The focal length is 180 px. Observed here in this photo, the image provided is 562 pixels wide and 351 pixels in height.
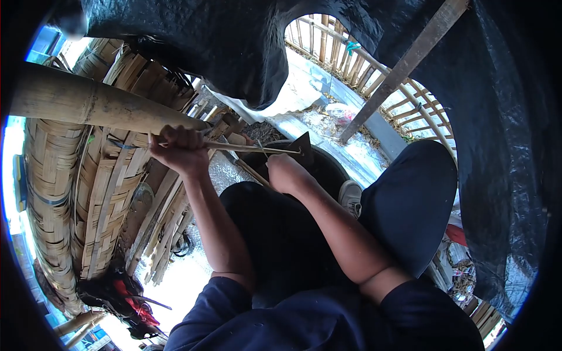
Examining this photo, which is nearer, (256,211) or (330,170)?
(256,211)

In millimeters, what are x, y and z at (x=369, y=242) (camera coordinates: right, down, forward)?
(155, 124, 264)

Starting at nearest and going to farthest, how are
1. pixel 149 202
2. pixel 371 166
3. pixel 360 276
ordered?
pixel 360 276 < pixel 149 202 < pixel 371 166

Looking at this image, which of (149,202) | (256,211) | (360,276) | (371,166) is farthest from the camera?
(371,166)

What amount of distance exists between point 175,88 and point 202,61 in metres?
0.107

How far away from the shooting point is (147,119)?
30.7cm

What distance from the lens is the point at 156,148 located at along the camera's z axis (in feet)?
0.784

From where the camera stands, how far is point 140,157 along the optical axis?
450 mm

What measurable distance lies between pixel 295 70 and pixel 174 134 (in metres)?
1.083

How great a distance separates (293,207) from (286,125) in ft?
2.198

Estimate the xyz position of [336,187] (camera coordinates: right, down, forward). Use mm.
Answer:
(224, 65, 681)

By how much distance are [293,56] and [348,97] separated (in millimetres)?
489

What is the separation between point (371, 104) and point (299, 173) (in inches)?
21.33

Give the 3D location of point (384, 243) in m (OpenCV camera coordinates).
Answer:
(0.188, 0.130, 0.262)

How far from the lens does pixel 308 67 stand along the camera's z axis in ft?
3.381

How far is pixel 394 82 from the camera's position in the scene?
46.8cm

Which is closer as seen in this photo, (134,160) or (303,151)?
(134,160)

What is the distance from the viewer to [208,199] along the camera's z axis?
1.044 feet

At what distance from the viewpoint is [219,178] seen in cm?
55.4

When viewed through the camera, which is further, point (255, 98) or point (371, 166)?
point (371, 166)

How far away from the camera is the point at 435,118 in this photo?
1.843 meters

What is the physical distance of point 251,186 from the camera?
425mm

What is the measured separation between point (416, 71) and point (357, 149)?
0.635m
